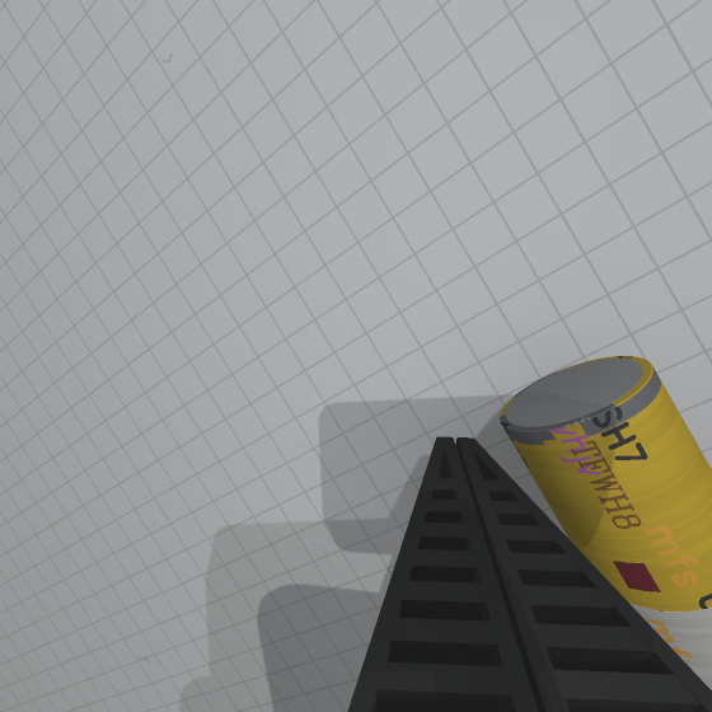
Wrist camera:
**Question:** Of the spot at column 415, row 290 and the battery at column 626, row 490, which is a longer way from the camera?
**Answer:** the spot at column 415, row 290

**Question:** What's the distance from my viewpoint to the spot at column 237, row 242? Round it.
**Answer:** 4 in

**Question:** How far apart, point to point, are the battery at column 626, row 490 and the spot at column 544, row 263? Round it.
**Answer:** 2 in

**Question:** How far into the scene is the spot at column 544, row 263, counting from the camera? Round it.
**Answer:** 4 in

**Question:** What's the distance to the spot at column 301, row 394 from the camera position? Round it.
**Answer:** 5 in

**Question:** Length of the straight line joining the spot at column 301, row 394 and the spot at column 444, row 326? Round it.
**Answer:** 2 in

